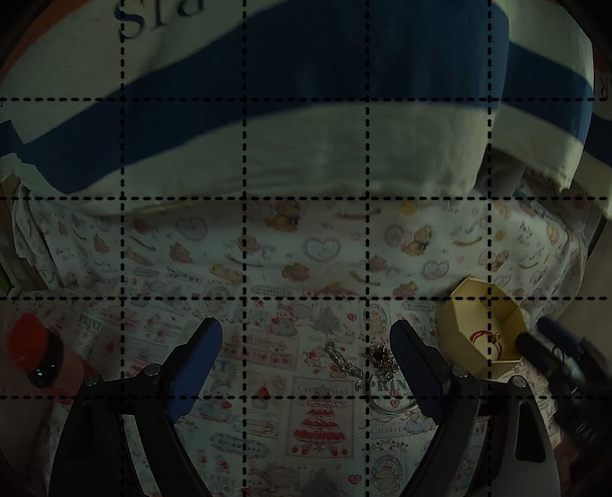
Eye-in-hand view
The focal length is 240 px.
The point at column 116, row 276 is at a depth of 26 centimetres.
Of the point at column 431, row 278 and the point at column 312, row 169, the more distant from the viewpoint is the point at column 431, row 278.
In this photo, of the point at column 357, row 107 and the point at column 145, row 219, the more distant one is the point at column 145, row 219.
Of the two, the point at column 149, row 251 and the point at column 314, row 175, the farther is the point at column 149, row 251.
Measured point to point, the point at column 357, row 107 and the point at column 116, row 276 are 35 centimetres apart.
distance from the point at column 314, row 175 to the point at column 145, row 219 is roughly 20 centimetres
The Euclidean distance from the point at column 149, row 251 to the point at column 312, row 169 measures 24 centimetres.
